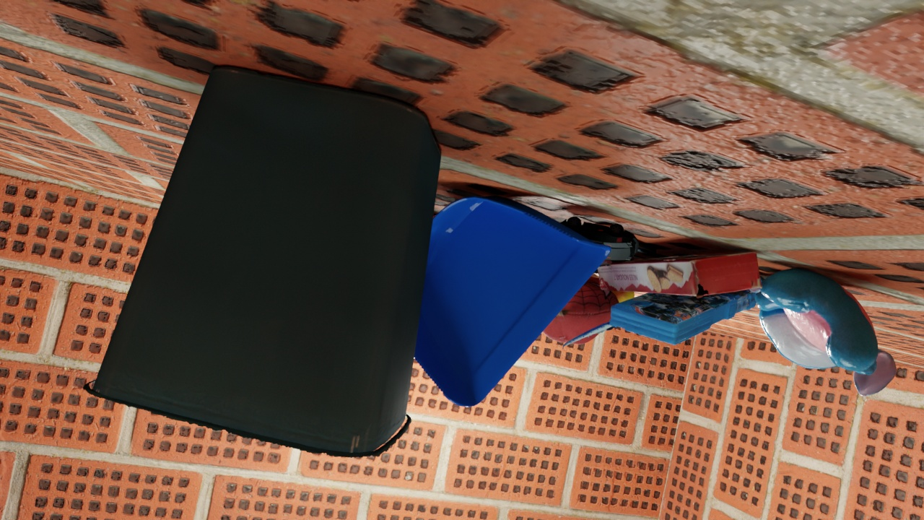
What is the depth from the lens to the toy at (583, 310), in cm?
105.8
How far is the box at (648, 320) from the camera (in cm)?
89.2
